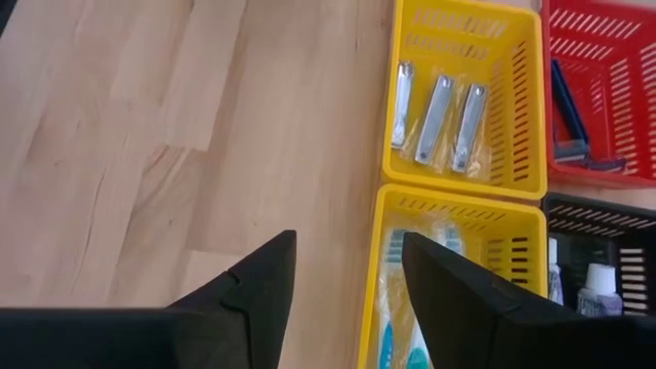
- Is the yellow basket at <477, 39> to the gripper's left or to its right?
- right
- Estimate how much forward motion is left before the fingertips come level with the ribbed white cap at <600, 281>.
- 10.8 cm
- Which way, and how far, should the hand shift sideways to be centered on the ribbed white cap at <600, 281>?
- right: 19.1 cm
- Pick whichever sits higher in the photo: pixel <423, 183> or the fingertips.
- pixel <423, 183>
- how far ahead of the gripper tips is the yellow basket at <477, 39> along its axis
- 21.3 cm
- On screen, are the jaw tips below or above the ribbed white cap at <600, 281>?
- above
